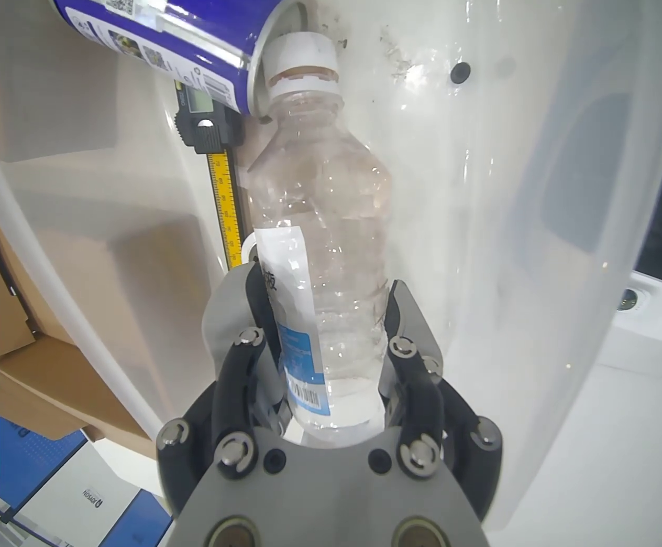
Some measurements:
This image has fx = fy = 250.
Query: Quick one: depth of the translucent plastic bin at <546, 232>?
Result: Approx. 0.134 meters.
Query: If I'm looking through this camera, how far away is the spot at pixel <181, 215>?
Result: Approx. 0.176 meters.
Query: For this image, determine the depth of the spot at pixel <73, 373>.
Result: Approx. 0.274 meters.
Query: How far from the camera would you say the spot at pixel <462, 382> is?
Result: Approx. 0.190 meters.
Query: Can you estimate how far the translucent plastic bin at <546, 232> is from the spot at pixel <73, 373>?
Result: Approx. 0.475 meters.
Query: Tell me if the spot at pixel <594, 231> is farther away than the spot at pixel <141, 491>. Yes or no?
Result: No.
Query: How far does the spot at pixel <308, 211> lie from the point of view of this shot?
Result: Approx. 0.092 meters.
